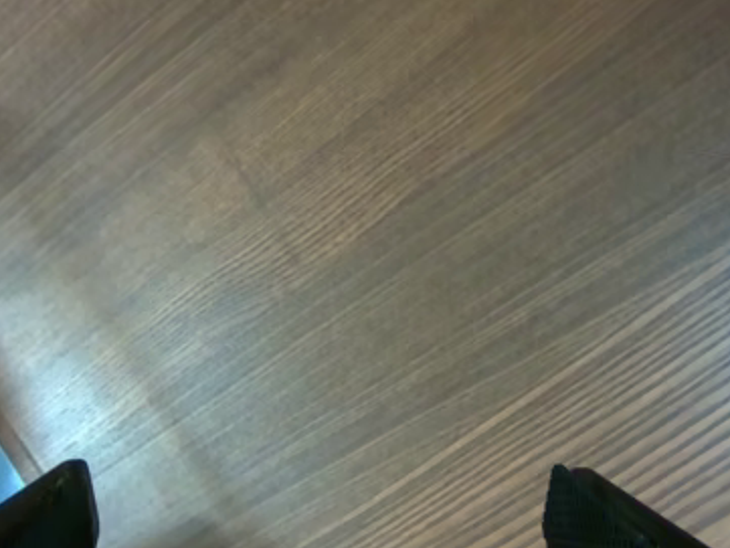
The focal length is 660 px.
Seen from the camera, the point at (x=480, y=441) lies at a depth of 35.7 cm.
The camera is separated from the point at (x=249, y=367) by 37.1 cm.
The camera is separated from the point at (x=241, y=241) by 36.7 cm.
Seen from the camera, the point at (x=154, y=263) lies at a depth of 37.5 cm.
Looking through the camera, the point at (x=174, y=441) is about 38.1 cm away.
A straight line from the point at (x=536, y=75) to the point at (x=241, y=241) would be 18.2 cm long.
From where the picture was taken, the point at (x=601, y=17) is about 33.4 cm away.
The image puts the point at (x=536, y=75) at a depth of 34.0 cm.
